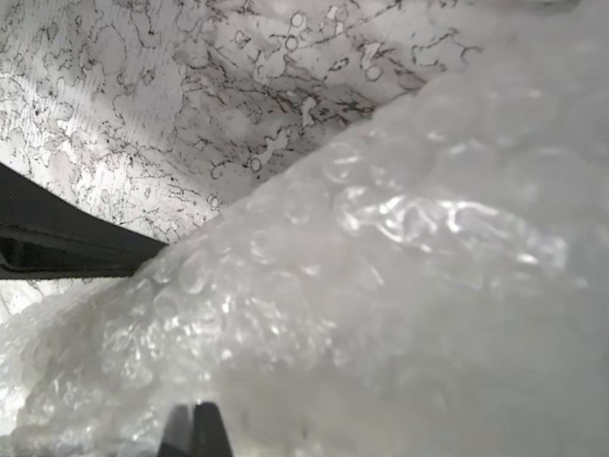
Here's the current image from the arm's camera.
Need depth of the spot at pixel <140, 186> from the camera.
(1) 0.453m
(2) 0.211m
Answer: (2) 0.211m
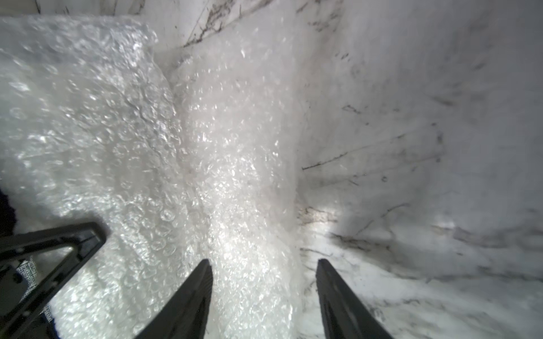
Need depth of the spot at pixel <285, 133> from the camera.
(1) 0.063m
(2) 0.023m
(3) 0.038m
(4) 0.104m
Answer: (4) 0.104m
